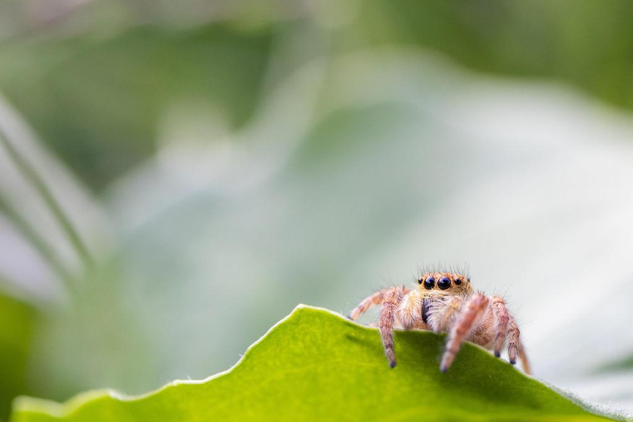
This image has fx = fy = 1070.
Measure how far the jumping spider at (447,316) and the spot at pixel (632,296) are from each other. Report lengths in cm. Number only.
3.1
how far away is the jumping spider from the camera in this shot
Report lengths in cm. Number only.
7.1
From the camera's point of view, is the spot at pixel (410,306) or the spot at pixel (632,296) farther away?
spot at pixel (632,296)
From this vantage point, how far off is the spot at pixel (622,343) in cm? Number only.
9.1
